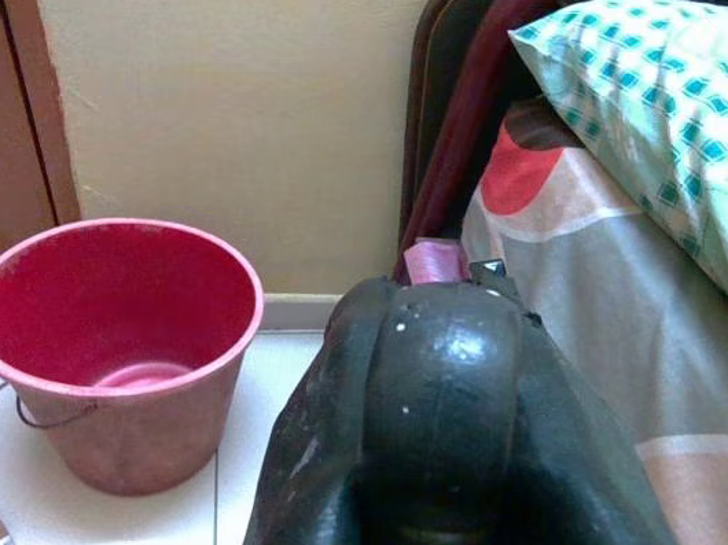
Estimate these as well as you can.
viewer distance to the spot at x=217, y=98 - 702 mm.
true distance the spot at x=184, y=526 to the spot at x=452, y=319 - 805 mm.
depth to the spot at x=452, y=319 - 63 mm.
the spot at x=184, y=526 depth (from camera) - 755 mm.
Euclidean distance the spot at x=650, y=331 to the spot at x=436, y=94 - 405 mm.
